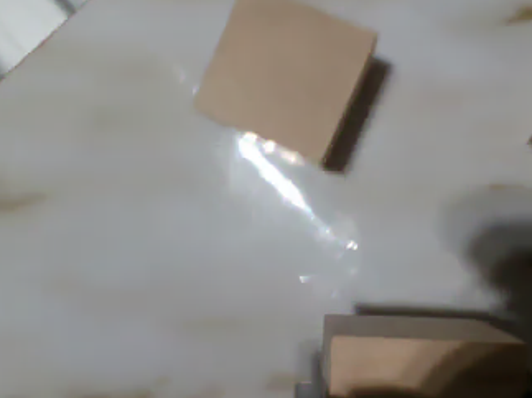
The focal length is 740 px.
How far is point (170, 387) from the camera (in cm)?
30.5
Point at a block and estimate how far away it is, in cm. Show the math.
Location: (290, 60)
Edges: (218, 45), (351, 99)
Size in the image = sqrt((351 - 218)^2 + (99 - 45)^2) = 144 px
Physical size: about 4.8 cm
Distance = focal length * physical size / size in the image = 740 * 4.8 / 144 = 24.7 cm
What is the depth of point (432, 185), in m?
0.293
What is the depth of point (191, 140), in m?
0.302
